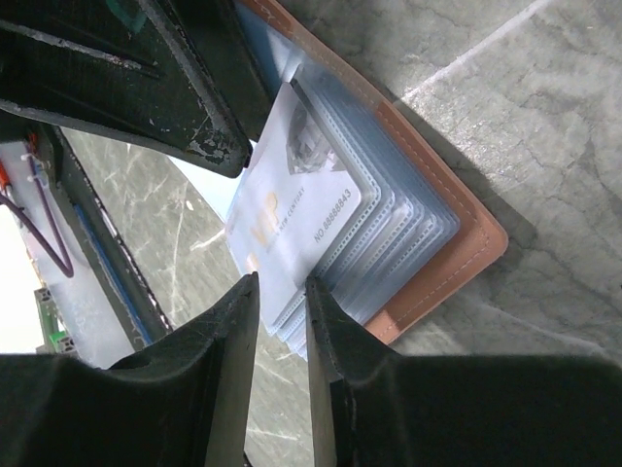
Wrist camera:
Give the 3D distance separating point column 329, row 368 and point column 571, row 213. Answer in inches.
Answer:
~3.0 inches
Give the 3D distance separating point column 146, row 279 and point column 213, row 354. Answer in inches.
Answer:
~12.3 inches
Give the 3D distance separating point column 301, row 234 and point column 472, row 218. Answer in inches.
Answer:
~2.2 inches
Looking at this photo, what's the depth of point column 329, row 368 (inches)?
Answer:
~2.7 inches
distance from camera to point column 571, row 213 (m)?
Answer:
~0.106 metres
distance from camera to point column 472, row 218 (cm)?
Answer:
~11.9 centimetres
